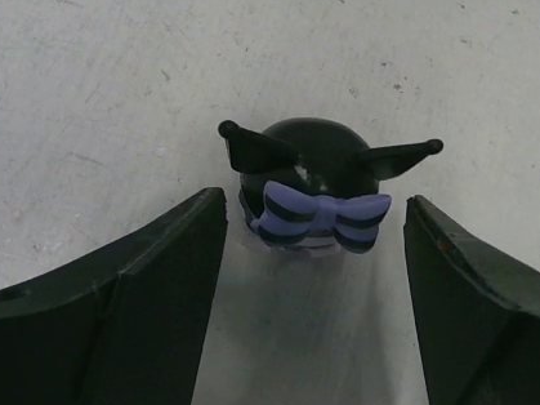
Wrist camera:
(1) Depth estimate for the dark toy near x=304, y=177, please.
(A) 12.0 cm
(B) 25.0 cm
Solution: (A)
